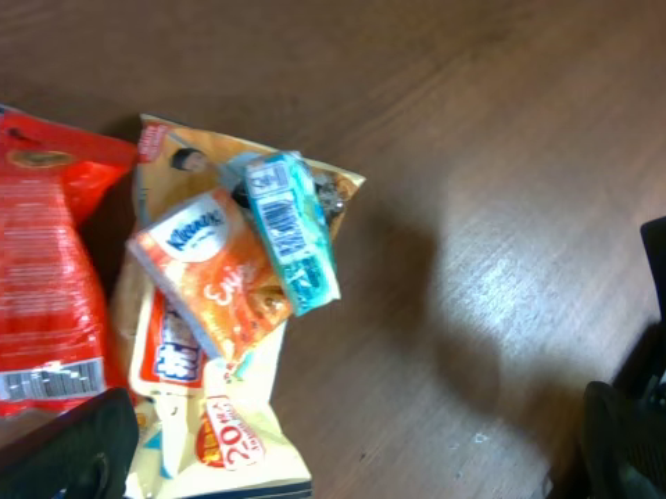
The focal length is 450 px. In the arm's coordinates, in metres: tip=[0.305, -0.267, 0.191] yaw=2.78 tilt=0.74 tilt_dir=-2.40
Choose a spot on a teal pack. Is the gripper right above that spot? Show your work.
Teal pack: pixel (287, 229)
Where the gripper would land: (240, 363)
Offset right in the picture: about 0.007 m
Offset up in the picture: about 0.063 m
Picture right, in the arm's axes = (cos(yaw), sin(yaw)) = (cos(2.78), sin(2.78)) = (-0.935, 0.354)
Picture up, in the arm's axes = (-sin(yaw), cos(yaw)) = (-0.354, -0.935)
Move = offset right * picture right + offset up * picture up = 0.007 * (-0.935, 0.354) + 0.063 * (-0.354, -0.935) = (-0.029, -0.056) m
Target = tip + move = (0.305, -0.267) + (-0.029, -0.056) = (0.276, -0.323) m
Length of the move = sqrt((-0.029)^2 + (-0.056)^2) = 0.063 m
Lined up (within 0.02 m)? 0.063 >= 0.02, so no
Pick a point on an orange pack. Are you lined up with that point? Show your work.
Orange pack: pixel (207, 270)
Where the gripper would land: (240, 363)
Offset right in the picture: about -0.024 m
Offset up in the picture: about 0.044 m
Picture right, in the arm's axes = (cos(yaw), sin(yaw)) = (cos(2.78), sin(2.78)) = (-0.935, 0.354)
Picture up, in the arm's axes = (-sin(yaw), cos(yaw)) = (-0.354, -0.935)
Move = offset right * picture right + offset up * picture up = -0.024 * (-0.935, 0.354) + 0.044 * (-0.354, -0.935) = (0.007, -0.050) m
Target = tip + move = (0.305, -0.267) + (0.007, -0.050) = (0.312, -0.317) m
Length of the move = sqrt(0.007^2 + (-0.050)^2) = 0.050 m
Lined up (within 0.02 m)? 0.050 >= 0.02, so no
